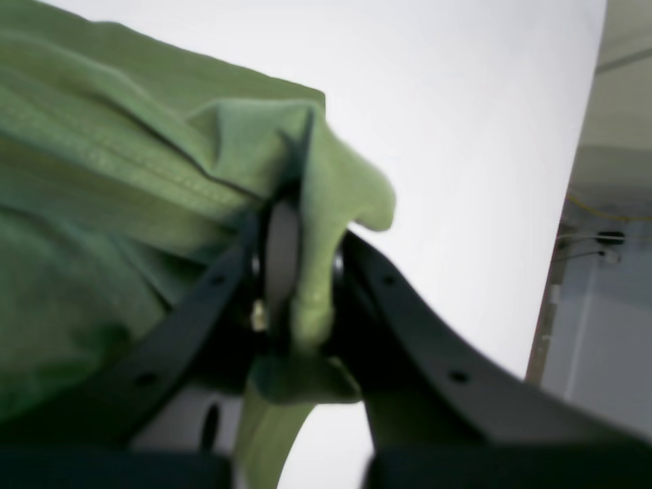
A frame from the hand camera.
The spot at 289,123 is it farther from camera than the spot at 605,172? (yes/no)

No.

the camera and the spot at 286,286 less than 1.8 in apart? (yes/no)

No.

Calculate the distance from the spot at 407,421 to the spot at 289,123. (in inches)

3.3

